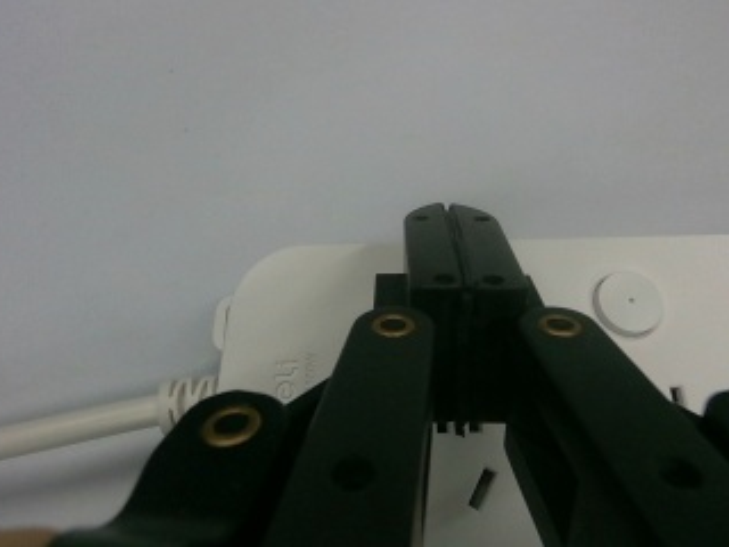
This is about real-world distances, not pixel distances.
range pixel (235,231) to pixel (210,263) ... 1.2 centimeters
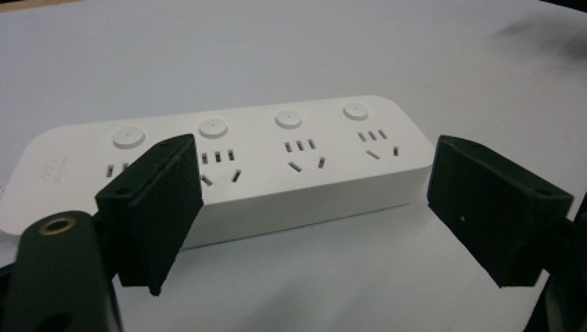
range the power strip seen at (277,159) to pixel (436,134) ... 13.7 centimeters
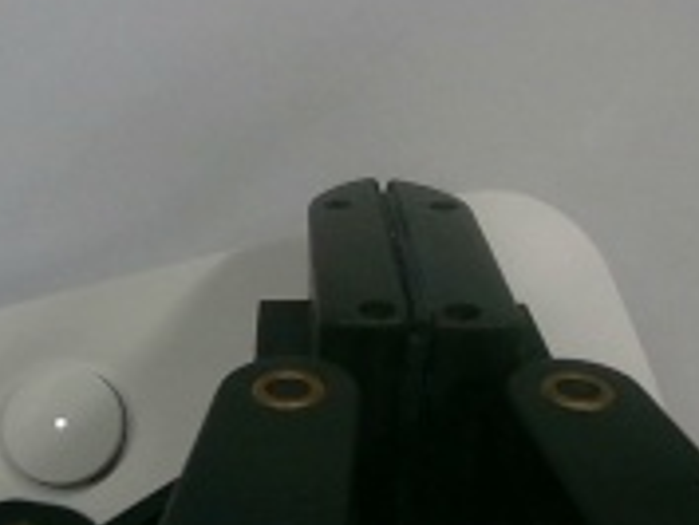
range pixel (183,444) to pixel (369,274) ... 3.3 centimeters
